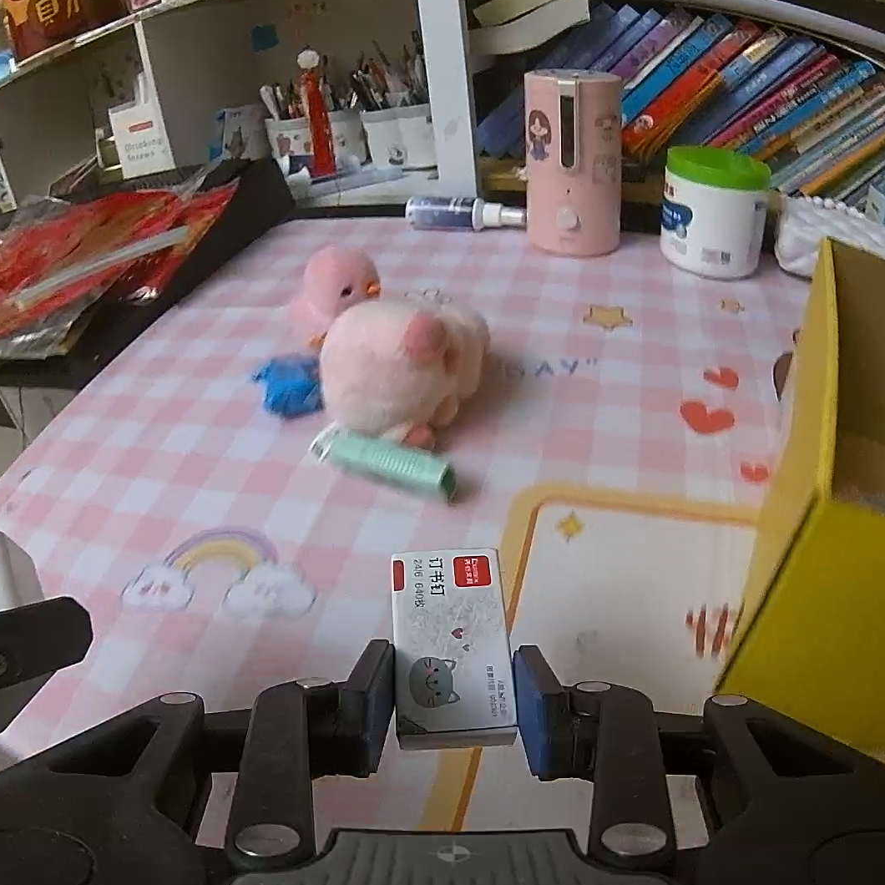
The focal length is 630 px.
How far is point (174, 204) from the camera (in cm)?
55.4
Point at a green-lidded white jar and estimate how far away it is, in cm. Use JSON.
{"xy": [715, 199], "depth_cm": 42.7}
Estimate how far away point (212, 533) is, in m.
0.318
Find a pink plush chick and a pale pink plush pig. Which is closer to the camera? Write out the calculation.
Pink plush chick: pixel (339, 277), depth: about 35.8 cm
Pale pink plush pig: pixel (399, 368), depth: about 30.4 cm
Depths: 30.4 < 35.8
Closer to the camera: pale pink plush pig
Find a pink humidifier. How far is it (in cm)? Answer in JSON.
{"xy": [571, 104], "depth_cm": 41.3}
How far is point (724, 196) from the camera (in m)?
0.422
